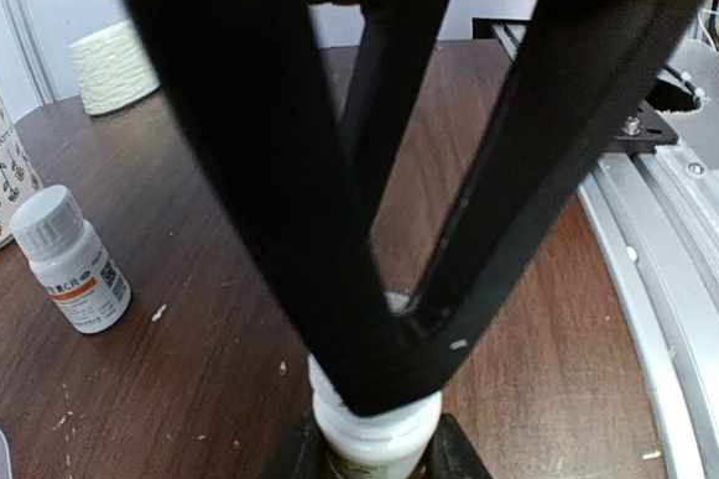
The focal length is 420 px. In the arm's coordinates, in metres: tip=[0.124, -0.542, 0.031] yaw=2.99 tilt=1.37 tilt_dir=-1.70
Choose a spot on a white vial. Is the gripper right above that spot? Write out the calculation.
White vial: at (72, 266)
Where the gripper would land: (384, 459)
Gap right in the picture: about -0.115 m
Gap up in the picture: about 0.049 m
Picture right, in the arm's axes = (cos(yaw), sin(yaw)) = (cos(2.99), sin(2.99)) = (-0.989, 0.151)
Picture up, in the arm's axes = (-sin(yaw), cos(yaw)) = (-0.151, -0.989)
Move = gap right * picture right + gap up * picture up = -0.115 * (-0.989, 0.151) + 0.049 * (-0.151, -0.989) = (0.106, -0.066) m
New position = tip + move = (0.124, -0.542) + (0.106, -0.066) = (0.230, -0.608) m
Length of the move = sqrt(0.106^2 + (-0.066)^2) = 0.125 m
Lined up (within 0.02 m)? 0.125 >= 0.02, so no
